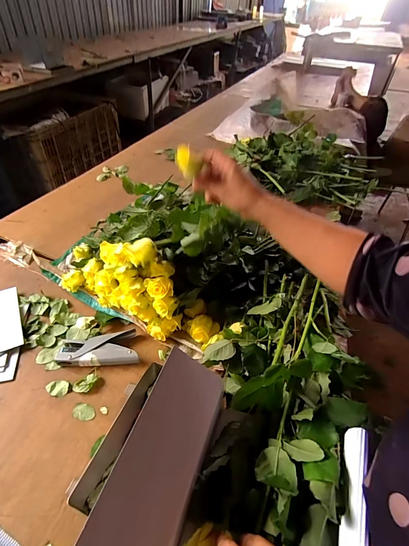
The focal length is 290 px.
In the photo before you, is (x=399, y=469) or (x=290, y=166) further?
(x=290, y=166)

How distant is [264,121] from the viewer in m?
1.397

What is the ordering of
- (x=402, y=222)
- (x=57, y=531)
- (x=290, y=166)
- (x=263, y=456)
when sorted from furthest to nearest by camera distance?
(x=402, y=222)
(x=290, y=166)
(x=57, y=531)
(x=263, y=456)

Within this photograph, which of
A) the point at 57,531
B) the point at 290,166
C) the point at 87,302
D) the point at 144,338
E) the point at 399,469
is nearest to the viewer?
the point at 399,469

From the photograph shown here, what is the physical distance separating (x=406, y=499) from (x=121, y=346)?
18.35 inches

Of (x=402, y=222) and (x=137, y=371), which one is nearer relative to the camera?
(x=137, y=371)

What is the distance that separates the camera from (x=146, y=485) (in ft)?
1.197

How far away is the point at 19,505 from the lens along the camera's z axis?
38.1cm

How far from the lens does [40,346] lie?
0.567m

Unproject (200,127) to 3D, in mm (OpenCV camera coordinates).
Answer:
(-25, -775, 1640)

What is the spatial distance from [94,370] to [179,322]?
0.602 ft

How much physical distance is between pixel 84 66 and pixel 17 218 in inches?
81.86

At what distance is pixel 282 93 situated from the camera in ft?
5.340

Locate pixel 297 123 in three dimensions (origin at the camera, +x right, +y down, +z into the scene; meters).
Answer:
(0.384, -0.611, 1.271)

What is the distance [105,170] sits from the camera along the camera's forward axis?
115.6 cm

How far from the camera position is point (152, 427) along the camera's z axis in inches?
17.12

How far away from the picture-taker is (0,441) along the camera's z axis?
17.33 inches

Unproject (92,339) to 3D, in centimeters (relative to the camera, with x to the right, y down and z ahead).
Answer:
(-21.8, 13.0, 55.7)

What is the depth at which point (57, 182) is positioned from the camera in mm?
2413

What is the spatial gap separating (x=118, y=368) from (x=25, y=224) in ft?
1.930

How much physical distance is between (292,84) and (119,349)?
1704 millimetres

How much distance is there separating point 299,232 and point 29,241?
735 millimetres

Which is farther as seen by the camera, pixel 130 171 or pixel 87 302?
pixel 130 171
